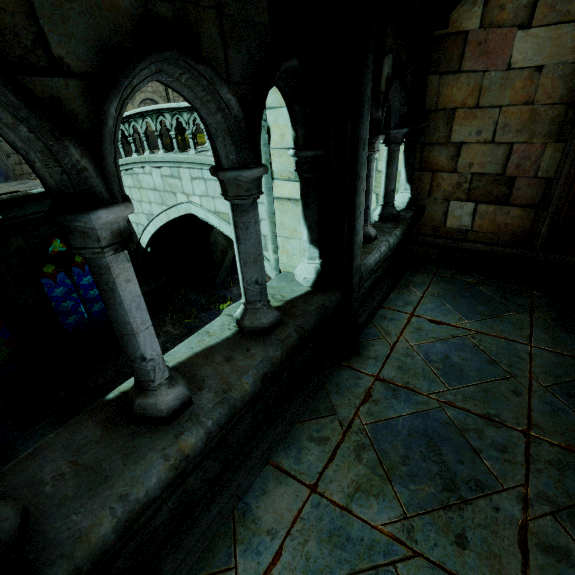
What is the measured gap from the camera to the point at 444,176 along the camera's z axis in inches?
209

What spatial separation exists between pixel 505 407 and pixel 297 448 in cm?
200

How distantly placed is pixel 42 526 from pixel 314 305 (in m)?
2.20

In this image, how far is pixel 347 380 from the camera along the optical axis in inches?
133

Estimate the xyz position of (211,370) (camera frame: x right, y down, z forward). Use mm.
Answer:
(-535, 588, 2264)

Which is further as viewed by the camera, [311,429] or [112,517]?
[311,429]

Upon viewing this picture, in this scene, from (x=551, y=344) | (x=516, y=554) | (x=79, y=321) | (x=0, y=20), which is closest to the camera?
(x=0, y=20)

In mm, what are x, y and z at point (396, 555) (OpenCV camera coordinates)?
(709, 1741, 2011)

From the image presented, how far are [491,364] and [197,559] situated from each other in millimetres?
3278

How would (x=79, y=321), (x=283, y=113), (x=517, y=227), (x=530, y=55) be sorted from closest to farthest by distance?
1. (x=283, y=113)
2. (x=530, y=55)
3. (x=517, y=227)
4. (x=79, y=321)

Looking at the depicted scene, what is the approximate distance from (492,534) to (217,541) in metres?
1.86

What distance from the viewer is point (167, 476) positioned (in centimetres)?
169

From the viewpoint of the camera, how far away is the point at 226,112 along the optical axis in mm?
1828

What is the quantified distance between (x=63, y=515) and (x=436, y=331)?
3.89m

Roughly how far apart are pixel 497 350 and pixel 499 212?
262 centimetres

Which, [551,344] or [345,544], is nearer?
[345,544]

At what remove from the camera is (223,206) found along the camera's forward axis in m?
8.88

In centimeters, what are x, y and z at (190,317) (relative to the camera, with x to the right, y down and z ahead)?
(-412, 129, 1376)

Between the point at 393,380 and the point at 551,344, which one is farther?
the point at 551,344

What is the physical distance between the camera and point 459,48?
4536 mm

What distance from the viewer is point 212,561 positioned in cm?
207

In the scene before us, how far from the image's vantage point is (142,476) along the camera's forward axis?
162cm

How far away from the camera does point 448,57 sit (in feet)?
15.2
